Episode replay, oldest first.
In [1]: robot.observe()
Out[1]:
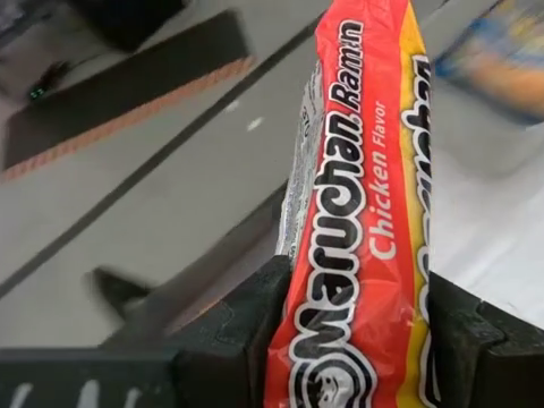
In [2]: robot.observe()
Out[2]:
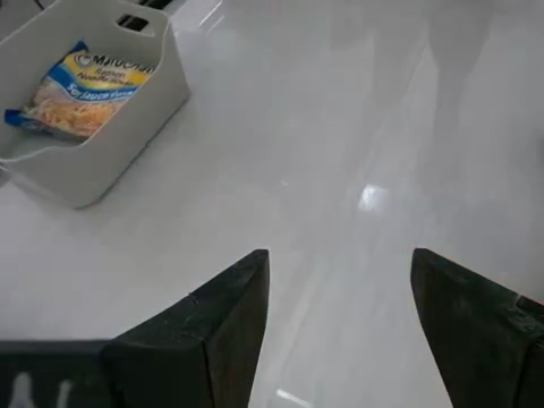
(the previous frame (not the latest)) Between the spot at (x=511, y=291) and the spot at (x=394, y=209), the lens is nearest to the spot at (x=394, y=209).
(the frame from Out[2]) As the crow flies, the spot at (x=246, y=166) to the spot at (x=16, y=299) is 22 centimetres.
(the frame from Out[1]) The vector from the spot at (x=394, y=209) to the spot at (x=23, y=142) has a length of 242 centimetres.
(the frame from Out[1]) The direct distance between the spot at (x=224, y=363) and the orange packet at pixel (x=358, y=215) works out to 4 centimetres.
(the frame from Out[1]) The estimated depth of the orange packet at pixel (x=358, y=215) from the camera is 7 centimetres.
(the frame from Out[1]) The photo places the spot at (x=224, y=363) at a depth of 5 centimetres.
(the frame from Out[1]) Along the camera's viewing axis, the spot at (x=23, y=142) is 207 centimetres out.
